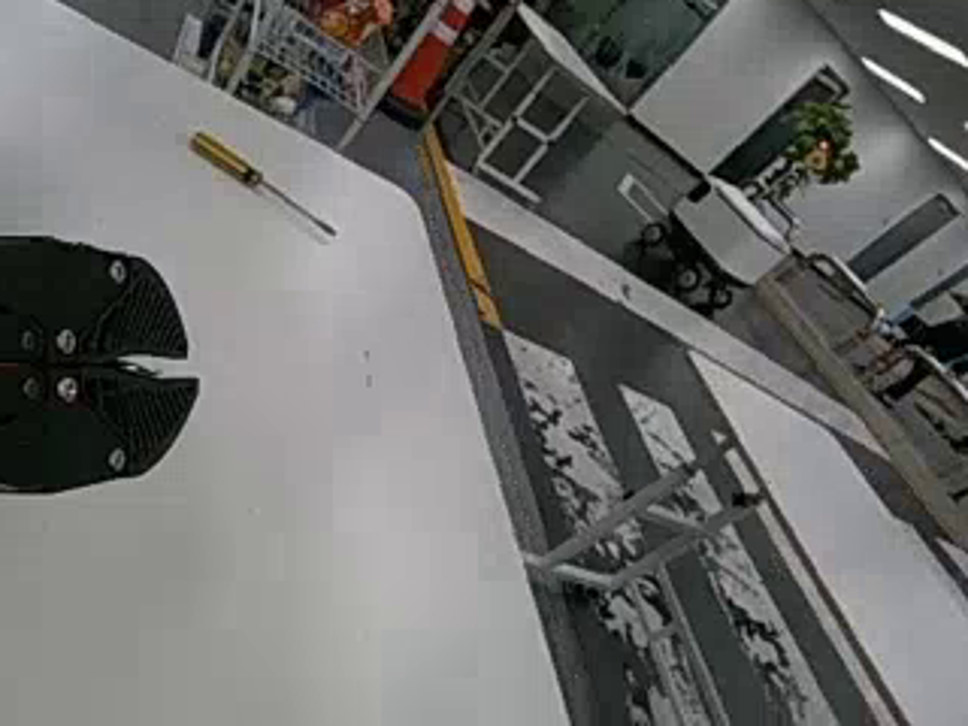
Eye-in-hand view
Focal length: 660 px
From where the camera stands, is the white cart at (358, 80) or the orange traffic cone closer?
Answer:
The white cart is closer to the camera.
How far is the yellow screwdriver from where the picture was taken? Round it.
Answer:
About 27 inches from the camera.
